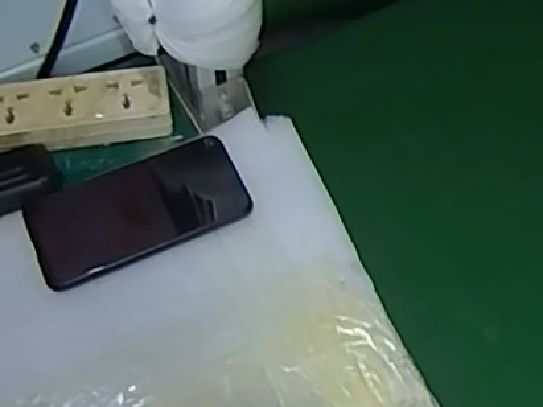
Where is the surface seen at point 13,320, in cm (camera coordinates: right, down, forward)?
(-17.8, 8.1, 52.5)

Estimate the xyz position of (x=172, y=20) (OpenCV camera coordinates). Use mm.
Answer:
(-66, -122, 508)

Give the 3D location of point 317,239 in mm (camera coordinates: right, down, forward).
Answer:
(34, 26, 558)

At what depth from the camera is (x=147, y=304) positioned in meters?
0.531

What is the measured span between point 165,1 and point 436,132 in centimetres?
31.6

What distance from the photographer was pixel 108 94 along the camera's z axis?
60.8 cm

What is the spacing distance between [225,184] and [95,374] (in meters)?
0.229

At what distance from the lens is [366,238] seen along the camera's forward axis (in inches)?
30.23

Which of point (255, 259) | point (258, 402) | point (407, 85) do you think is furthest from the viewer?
point (407, 85)

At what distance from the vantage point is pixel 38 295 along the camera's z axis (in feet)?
1.753

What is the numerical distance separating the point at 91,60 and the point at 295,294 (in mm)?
276

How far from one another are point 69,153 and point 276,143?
171mm

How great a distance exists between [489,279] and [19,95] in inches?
18.60

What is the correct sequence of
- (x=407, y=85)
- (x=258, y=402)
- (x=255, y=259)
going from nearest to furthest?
(x=258, y=402), (x=255, y=259), (x=407, y=85)

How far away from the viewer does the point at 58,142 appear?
1.981 feet

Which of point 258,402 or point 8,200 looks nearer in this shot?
point 258,402

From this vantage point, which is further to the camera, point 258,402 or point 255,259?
point 255,259

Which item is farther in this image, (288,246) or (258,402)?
(288,246)

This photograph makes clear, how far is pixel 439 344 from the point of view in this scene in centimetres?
78.1

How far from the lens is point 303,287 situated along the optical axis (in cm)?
54.0

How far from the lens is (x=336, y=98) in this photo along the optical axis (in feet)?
2.345

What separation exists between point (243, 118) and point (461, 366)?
0.363 m

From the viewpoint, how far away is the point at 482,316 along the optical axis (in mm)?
768
